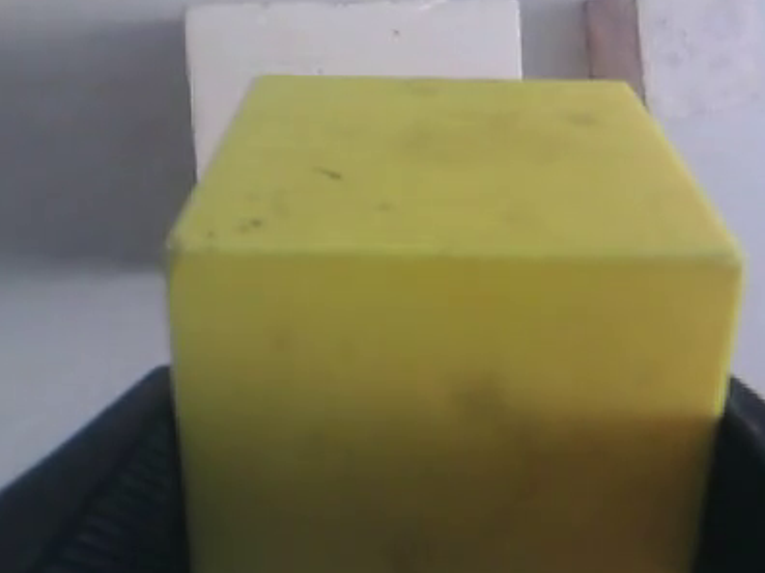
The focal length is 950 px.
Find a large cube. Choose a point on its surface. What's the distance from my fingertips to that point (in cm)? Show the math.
Where the fingertips would meet: at (457, 439), depth ~ 12.0 cm
Large cube: at (454, 296), depth ~ 9.6 cm
Ahead = object depth - fingertip depth = 9.6 - 12.0 = -2.4 cm
Right of the fingertips ~ -0.1 cm
Down from the fingertips ~ -2.1 cm
Total distance = sqrt(ahead**2 + right**2 + down**2) = sqrt((-2.4)**2 + (-0.1)**2 + (-2.1)**2) = 3.2 cm
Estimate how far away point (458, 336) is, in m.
0.098
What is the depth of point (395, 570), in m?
0.110
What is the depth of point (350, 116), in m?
0.129
